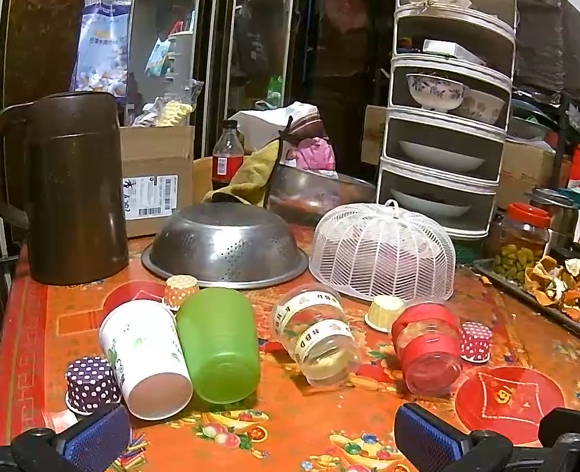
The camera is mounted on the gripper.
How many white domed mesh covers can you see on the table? Just one.
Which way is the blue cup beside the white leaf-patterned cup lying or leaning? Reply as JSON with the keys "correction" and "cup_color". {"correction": "The cup beside the white leaf-patterned one is not blue.", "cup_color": "green"}
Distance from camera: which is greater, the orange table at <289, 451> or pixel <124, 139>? pixel <124, 139>
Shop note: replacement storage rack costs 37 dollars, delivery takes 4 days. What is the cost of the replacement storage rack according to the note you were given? The replacement storage rack costs 37 dollars.
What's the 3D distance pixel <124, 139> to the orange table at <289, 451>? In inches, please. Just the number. 21.3
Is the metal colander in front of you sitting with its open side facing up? No, it is turned upside down on the table.
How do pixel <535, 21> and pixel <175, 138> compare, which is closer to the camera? pixel <175, 138>
